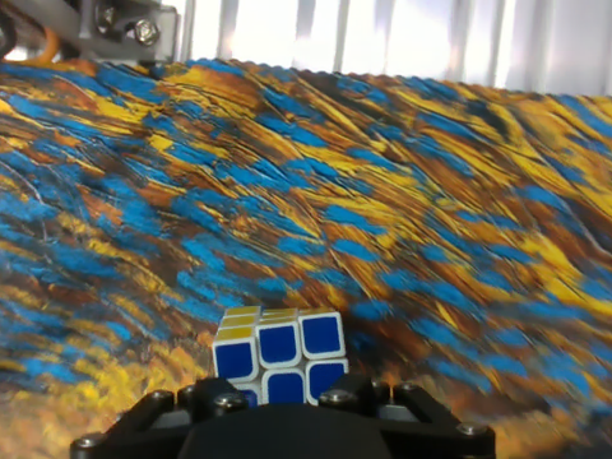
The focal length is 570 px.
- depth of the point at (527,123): 0.297 m
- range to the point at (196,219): 0.298 m
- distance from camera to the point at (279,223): 0.298 m
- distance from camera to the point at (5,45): 0.283 m
